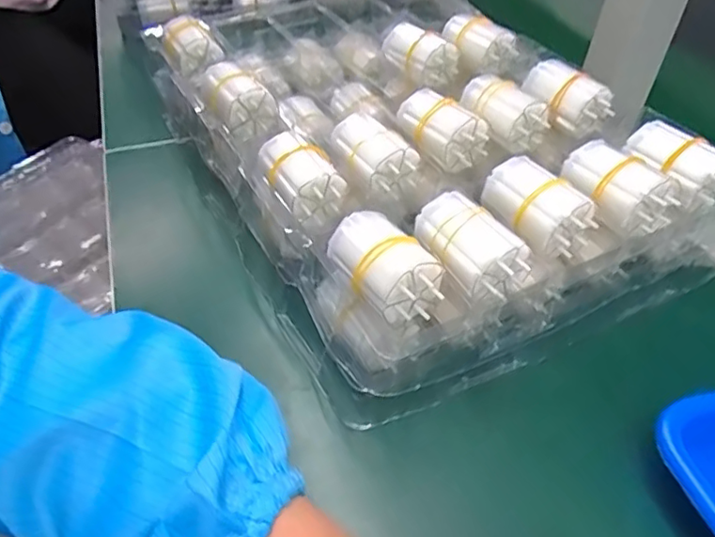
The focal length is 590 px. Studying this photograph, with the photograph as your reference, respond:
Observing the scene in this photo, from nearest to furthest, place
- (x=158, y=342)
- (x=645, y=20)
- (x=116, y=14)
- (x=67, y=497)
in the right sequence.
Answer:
(x=67, y=497) → (x=158, y=342) → (x=645, y=20) → (x=116, y=14)

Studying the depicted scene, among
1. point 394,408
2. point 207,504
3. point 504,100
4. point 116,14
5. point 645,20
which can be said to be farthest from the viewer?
point 116,14

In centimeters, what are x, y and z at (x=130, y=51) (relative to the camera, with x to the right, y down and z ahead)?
(-24.8, -23.5, 64.8)

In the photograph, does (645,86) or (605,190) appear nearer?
(605,190)

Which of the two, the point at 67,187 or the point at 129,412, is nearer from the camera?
the point at 129,412

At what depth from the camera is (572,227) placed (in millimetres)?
336

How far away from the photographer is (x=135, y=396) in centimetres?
23.3

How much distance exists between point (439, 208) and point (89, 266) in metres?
0.51

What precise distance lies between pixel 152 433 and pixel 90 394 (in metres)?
0.03

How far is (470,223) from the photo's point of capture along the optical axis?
1.045 feet

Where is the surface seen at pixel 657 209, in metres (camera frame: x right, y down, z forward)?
(0.172, -0.033, 0.354)

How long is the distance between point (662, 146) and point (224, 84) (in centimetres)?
29.5

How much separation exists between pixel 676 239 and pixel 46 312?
35.0 cm

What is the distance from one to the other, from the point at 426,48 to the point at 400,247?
23.8cm

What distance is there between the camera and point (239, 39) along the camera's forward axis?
22.75 inches

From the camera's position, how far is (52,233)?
2.515 ft

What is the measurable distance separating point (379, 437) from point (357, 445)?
1.3 cm

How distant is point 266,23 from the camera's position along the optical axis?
0.58 metres

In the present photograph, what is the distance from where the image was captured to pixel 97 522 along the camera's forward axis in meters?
0.22

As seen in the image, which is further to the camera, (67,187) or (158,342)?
(67,187)

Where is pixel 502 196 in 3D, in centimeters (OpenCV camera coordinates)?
(8.6, -4.3, 36.2)

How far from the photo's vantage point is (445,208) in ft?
1.08

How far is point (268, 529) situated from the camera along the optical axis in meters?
0.21
